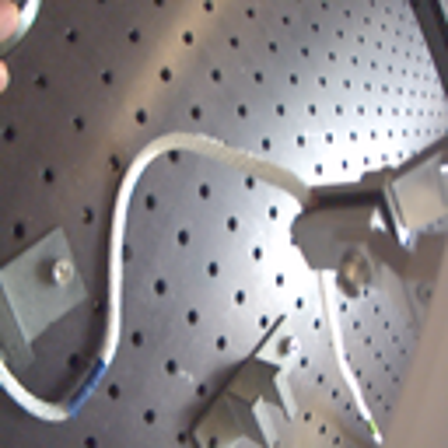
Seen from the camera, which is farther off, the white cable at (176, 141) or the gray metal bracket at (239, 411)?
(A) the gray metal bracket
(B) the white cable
A
